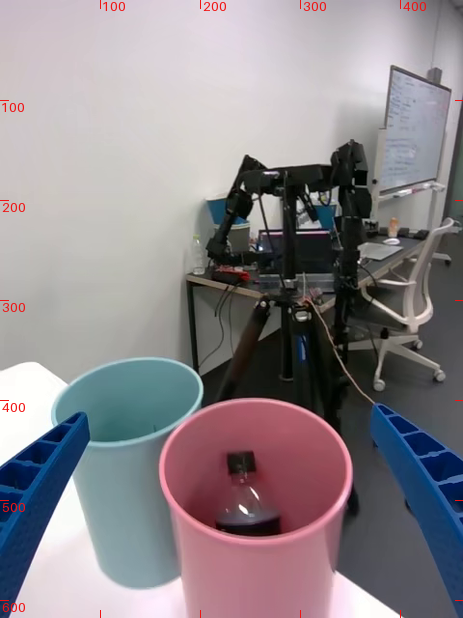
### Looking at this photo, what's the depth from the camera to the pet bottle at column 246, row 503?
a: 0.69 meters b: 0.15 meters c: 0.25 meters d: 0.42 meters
d

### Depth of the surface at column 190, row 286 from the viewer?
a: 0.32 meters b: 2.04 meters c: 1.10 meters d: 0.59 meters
b

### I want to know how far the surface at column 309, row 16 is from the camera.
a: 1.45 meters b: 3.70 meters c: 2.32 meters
c

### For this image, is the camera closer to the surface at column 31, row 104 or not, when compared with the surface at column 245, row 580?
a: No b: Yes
a

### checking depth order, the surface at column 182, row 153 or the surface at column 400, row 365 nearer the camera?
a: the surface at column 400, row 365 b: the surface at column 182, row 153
b

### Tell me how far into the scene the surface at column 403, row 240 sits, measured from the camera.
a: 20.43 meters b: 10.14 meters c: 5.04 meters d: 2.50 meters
d

